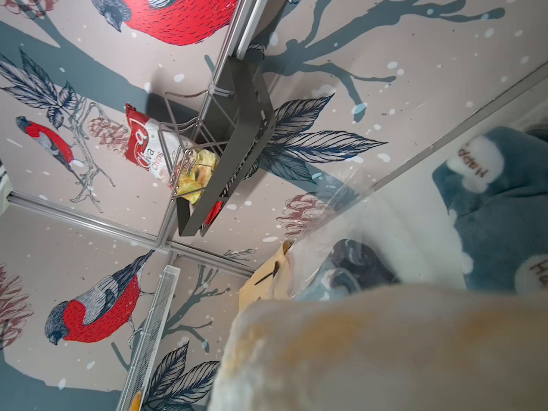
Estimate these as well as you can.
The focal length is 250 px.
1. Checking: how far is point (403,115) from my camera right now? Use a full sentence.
The distance between the lens and point (403,115) is 52.7 cm.
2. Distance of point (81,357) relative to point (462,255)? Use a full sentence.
As the crow flies, point (462,255) to point (81,357) is 98.9 cm.
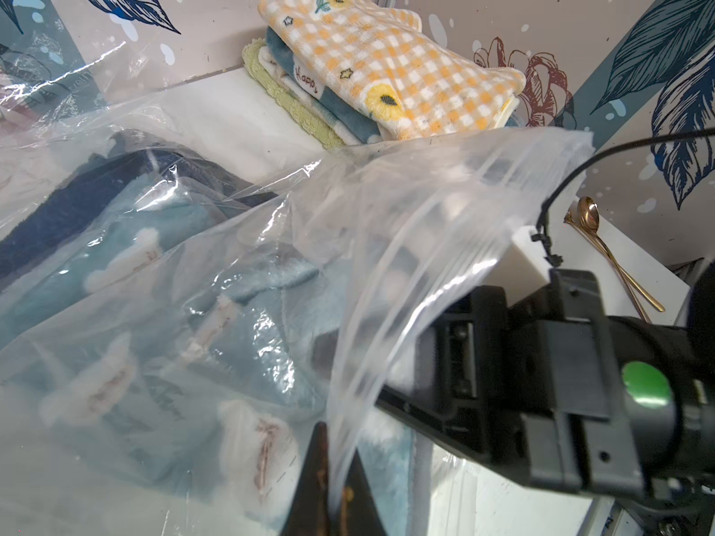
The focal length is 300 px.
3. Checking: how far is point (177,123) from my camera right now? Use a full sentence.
The distance between the lens and point (177,123) is 39.2 cm.
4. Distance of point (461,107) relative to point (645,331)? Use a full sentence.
As the crow flies, point (645,331) to point (461,107) is 30.6 cm.
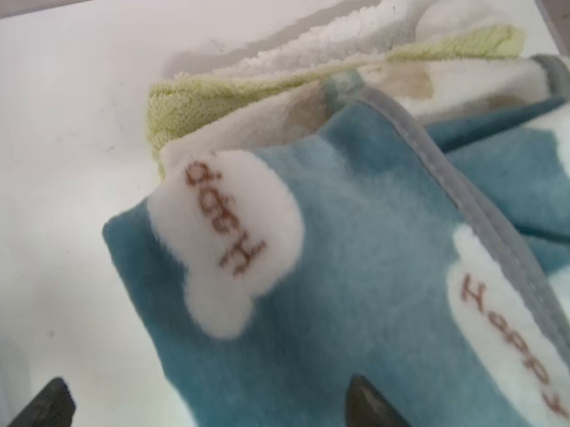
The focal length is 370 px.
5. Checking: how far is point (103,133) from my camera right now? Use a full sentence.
The distance between the lens and point (103,133) is 22.5 cm.
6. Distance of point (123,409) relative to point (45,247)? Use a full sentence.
As the crow flies, point (45,247) to point (123,409) is 10.2 cm.
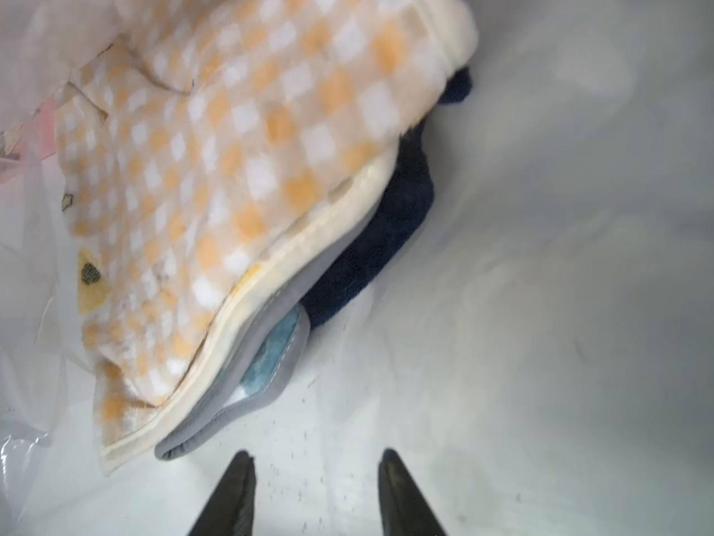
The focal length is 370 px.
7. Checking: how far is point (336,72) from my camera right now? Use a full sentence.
The distance between the lens and point (336,72) is 12.8 cm.
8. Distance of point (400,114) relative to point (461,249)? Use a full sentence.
As the crow flies, point (461,249) to point (400,114) is 7.0 cm.
